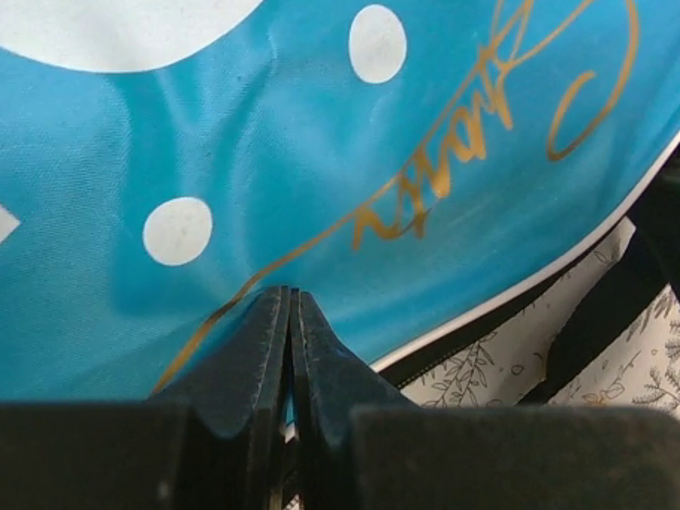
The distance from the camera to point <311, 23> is 14.0 centimetres.
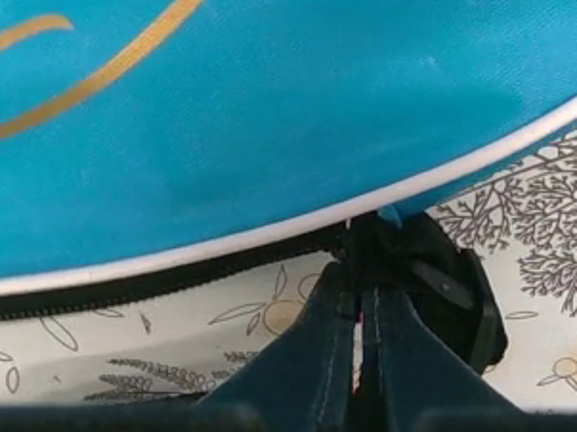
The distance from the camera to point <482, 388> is 8.1 centimetres.
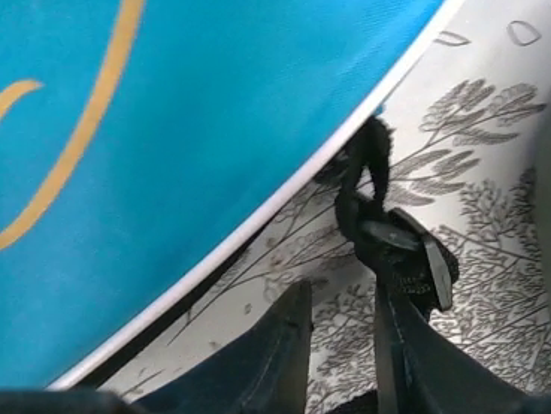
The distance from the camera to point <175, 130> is 10.8 centimetres.
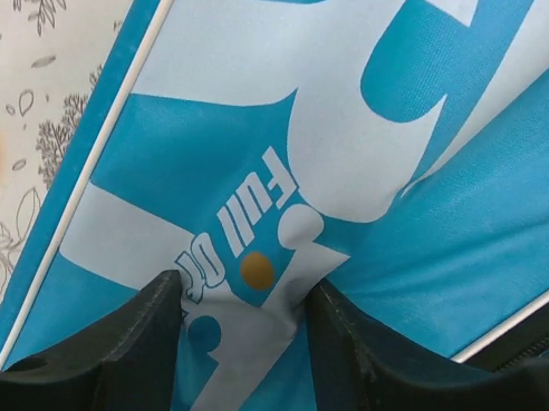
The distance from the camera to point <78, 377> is 6.0 centimetres.
